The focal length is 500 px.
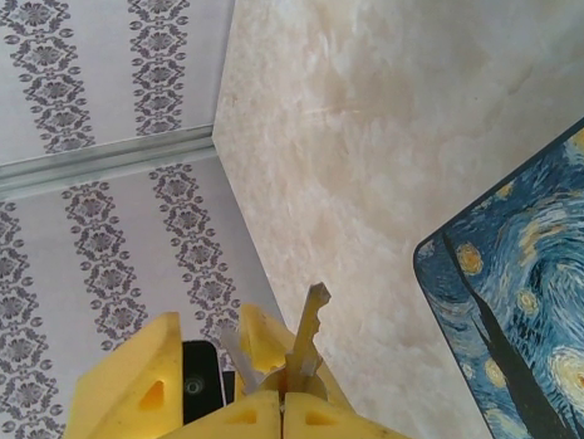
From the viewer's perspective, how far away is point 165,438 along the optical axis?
72 millimetres

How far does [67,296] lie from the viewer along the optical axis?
676mm

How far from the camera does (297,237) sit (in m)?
0.552

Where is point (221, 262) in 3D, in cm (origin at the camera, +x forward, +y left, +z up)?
(75.2, 10.8, -6.5)

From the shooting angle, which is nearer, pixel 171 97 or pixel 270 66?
pixel 270 66

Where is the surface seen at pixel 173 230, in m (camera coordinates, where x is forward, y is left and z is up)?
(0.755, 0.181, -0.018)

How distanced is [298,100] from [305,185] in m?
0.084

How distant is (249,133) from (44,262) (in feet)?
1.143

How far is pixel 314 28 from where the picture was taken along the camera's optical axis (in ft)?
1.320

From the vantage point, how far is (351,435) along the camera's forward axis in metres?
0.072

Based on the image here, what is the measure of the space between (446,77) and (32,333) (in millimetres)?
611

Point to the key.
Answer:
(310, 330)

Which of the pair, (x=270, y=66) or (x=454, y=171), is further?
(x=270, y=66)

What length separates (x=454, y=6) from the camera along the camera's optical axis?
10.43 inches

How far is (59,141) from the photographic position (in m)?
0.703

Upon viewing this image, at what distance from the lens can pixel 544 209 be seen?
0.153m

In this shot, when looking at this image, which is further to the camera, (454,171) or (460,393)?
(460,393)

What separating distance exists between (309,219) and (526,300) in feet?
1.132
